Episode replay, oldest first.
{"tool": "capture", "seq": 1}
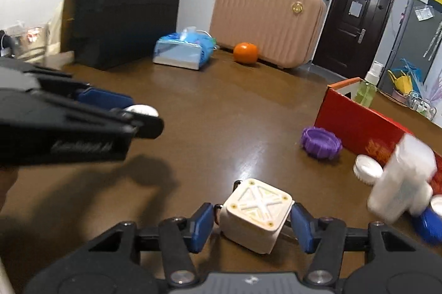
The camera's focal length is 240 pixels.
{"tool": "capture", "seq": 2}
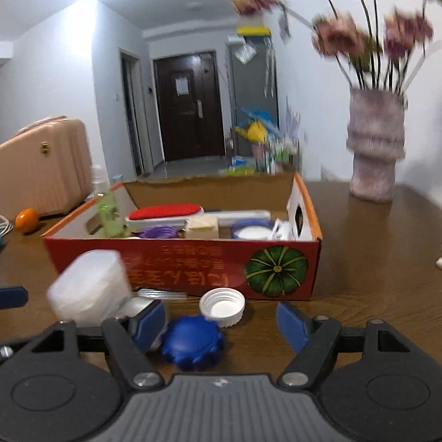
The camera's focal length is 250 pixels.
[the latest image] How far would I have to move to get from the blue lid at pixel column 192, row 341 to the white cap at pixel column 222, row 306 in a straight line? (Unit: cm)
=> ~5.1 cm
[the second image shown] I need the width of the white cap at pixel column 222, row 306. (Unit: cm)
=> ~4.2 cm
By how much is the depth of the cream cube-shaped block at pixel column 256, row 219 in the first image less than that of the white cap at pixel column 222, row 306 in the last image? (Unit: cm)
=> 9.7 cm
